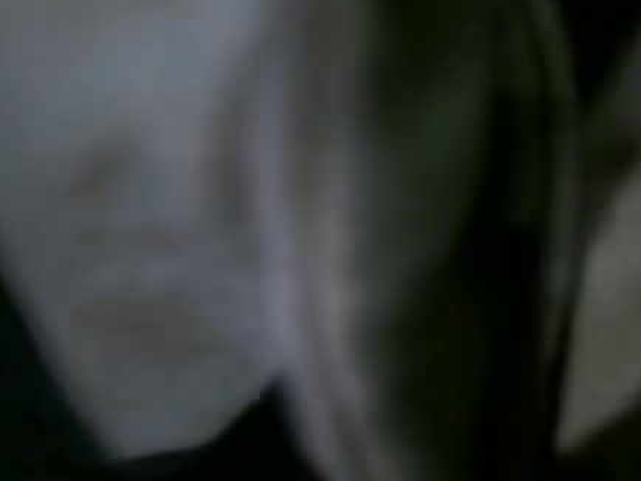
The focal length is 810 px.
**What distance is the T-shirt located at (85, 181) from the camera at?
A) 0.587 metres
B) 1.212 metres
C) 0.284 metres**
C) 0.284 metres

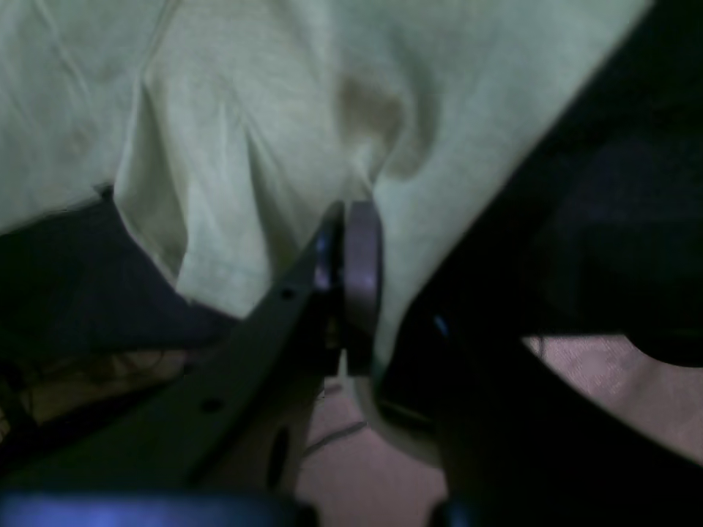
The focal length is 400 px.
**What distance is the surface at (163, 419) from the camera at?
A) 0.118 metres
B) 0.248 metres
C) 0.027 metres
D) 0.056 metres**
D) 0.056 metres

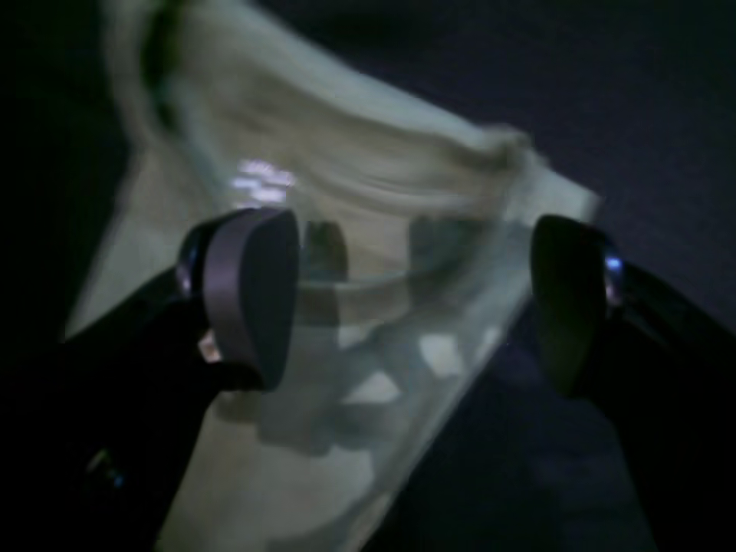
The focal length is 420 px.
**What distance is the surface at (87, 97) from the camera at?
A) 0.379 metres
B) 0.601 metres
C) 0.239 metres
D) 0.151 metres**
C) 0.239 metres

